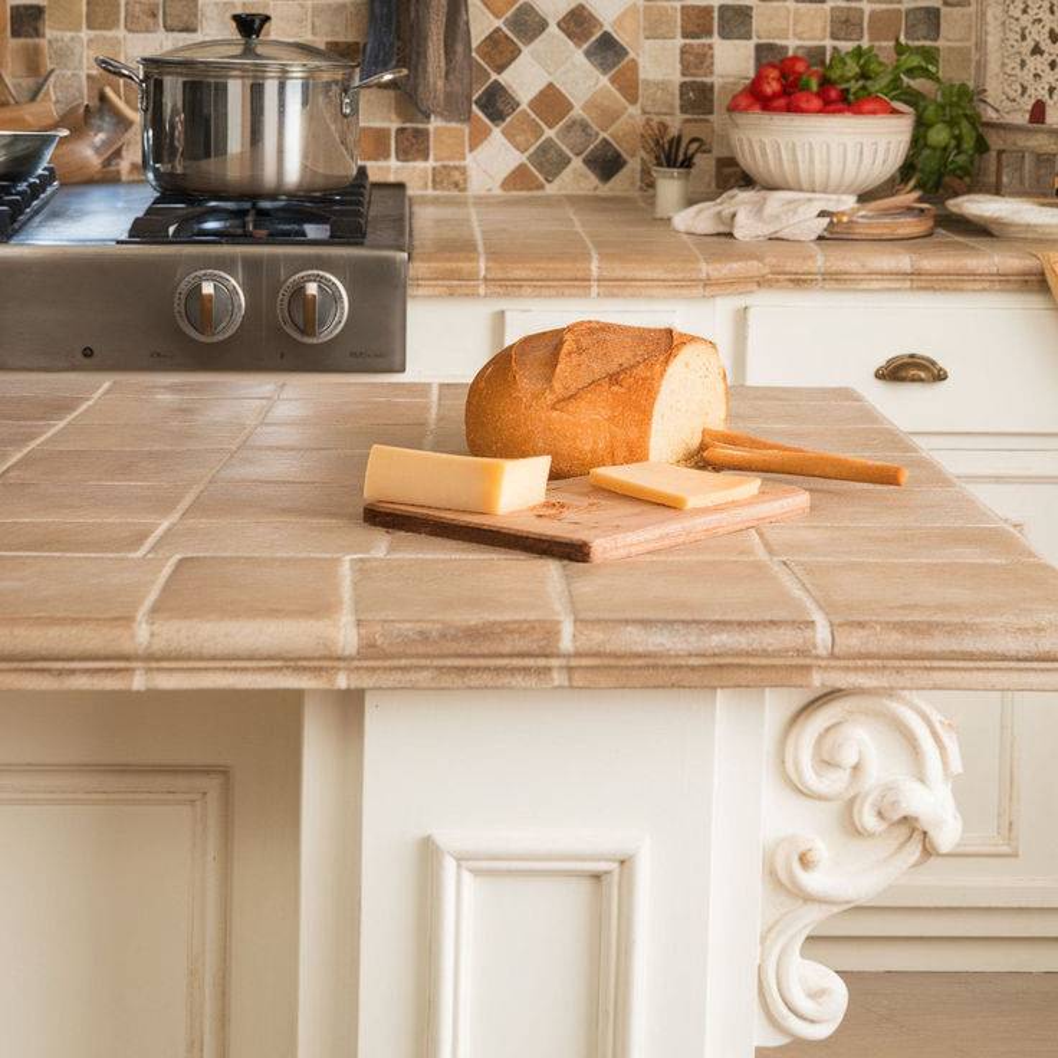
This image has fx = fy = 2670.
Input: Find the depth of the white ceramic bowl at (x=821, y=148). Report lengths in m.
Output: 3.51
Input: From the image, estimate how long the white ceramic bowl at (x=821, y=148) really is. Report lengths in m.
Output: 0.23
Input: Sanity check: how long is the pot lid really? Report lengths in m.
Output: 0.24
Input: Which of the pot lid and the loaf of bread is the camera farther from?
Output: pot lid
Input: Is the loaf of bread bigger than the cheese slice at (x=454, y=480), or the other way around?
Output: loaf of bread
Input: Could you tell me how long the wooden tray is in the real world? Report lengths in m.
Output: 0.30
